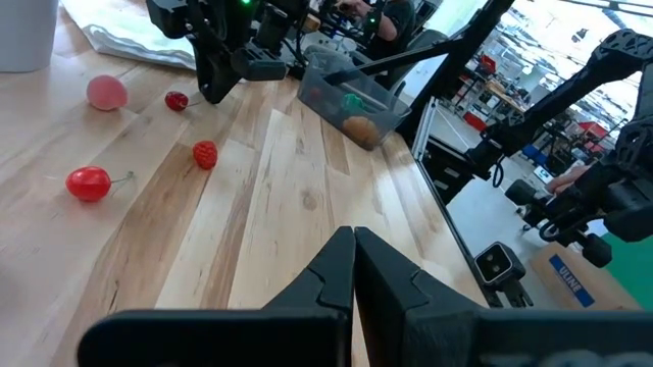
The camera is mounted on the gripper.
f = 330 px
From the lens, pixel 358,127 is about 59 centimeters away.
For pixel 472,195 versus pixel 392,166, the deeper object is pixel 472,195.
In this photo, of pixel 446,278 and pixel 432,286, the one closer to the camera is pixel 432,286.
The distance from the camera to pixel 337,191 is 43 centimeters.
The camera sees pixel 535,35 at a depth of 433 centimeters.
